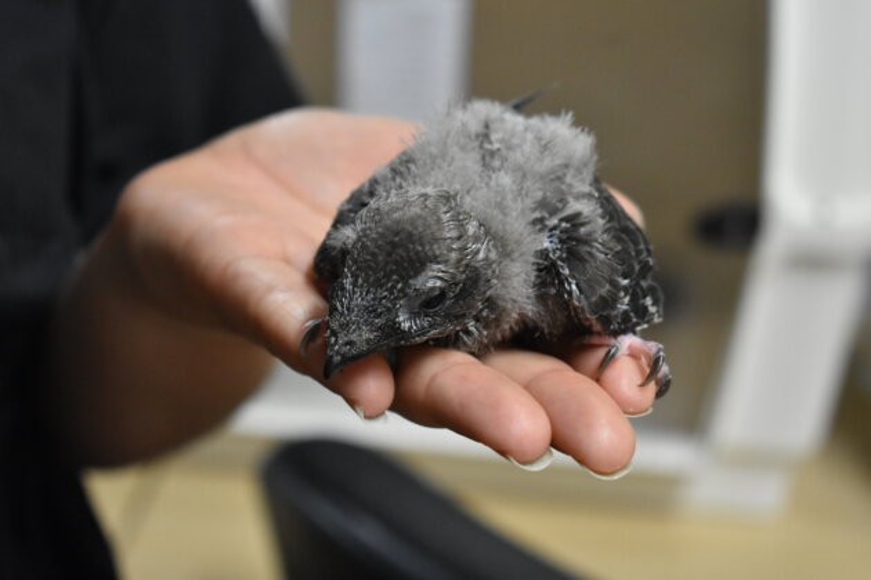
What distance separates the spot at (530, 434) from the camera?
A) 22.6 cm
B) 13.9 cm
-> A) 22.6 cm
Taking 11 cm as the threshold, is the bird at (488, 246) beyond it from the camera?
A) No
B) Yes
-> B) Yes
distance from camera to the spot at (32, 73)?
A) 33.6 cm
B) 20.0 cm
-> A) 33.6 cm
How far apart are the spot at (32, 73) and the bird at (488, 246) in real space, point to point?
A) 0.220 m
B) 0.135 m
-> B) 0.135 m
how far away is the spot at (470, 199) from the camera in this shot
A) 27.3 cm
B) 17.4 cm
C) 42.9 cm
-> A) 27.3 cm
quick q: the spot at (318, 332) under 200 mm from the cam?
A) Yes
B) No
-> B) No
